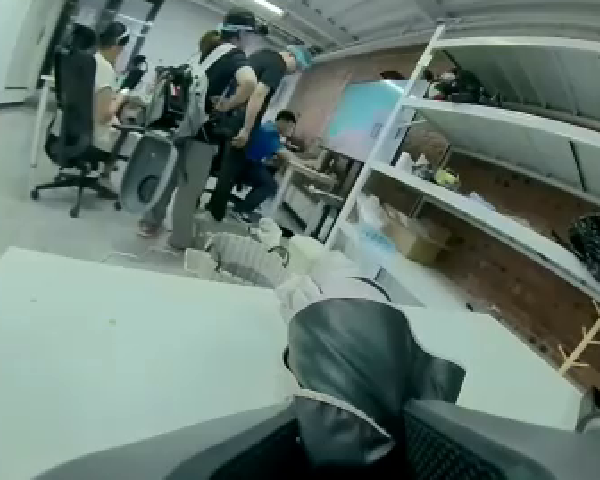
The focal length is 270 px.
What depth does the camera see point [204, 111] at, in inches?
Roughly 53.7 in
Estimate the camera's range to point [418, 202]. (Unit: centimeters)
Roughly 187.0 cm
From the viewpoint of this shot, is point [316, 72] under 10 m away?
Yes
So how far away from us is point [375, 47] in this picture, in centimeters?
Roughly 298.6 cm
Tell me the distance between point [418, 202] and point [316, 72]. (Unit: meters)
Roughly 3.679 m
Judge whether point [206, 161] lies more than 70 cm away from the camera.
Yes
